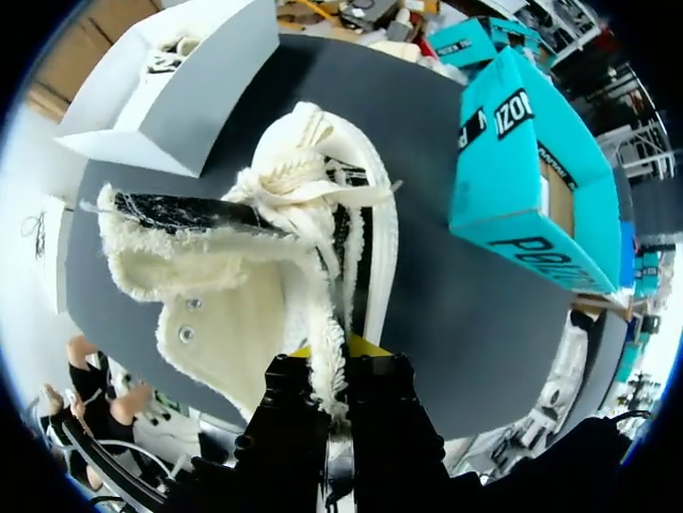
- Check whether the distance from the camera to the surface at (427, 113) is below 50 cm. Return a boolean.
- True
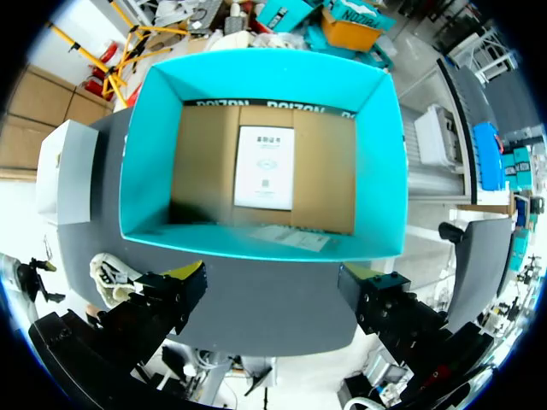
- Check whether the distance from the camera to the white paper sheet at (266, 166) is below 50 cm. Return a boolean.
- True
